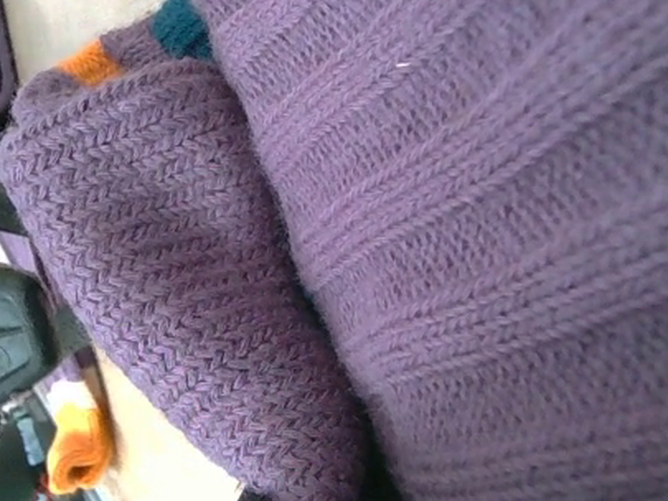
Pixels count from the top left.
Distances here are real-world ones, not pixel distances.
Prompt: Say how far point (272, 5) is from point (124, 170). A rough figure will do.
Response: 3 cm

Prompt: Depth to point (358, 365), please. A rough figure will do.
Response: 8 cm

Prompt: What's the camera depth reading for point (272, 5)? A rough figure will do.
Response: 7 cm

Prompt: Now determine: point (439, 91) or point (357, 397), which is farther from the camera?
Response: point (357, 397)

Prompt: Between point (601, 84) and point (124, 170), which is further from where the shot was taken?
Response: point (124, 170)

